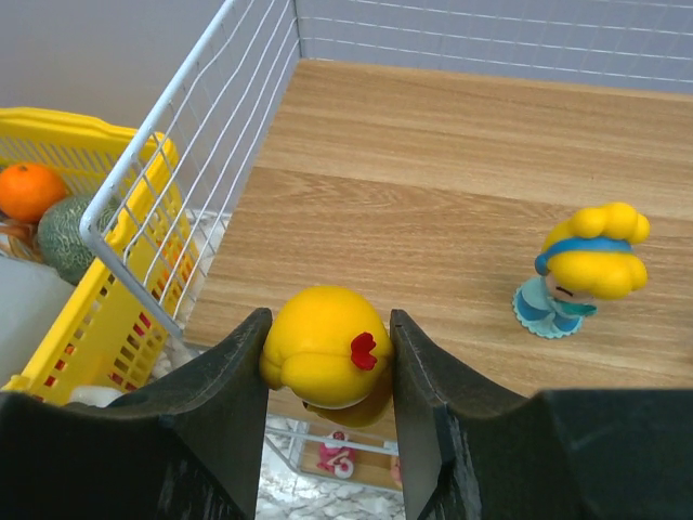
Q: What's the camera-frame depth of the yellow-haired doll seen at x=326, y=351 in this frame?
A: Approximately 11.1 cm.
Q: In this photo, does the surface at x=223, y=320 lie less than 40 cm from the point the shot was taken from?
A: yep
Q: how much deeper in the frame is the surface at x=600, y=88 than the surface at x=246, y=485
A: Depth difference is 13.8 cm.
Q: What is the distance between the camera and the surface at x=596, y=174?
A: 20.6 cm from the camera.
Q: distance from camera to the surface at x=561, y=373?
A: The camera is 15.4 cm from the surface at x=561, y=373.
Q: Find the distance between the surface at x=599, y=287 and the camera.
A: It's 12.4 cm away.
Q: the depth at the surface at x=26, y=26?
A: The depth is 47.6 cm.
